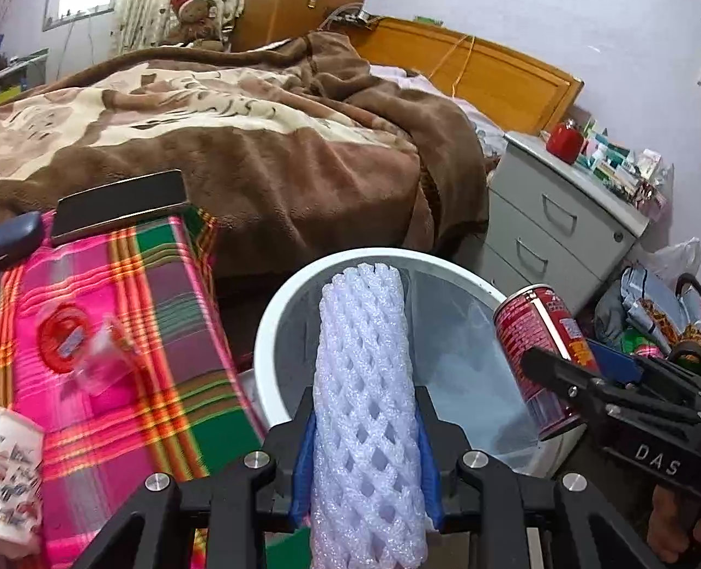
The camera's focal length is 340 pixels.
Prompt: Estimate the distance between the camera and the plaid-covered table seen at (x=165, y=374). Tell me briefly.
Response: Looks like 18.1 cm.

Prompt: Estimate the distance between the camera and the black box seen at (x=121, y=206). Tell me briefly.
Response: Looks like 27.4 cm.

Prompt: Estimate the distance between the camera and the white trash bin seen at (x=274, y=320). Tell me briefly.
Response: Looks like 22.1 cm.

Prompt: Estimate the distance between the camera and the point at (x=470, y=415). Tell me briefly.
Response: Looks like 29.7 cm.

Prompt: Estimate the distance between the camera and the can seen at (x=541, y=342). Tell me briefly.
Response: Looks like 15.9 cm.

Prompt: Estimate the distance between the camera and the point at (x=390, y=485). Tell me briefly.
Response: Looks like 7.6 cm.

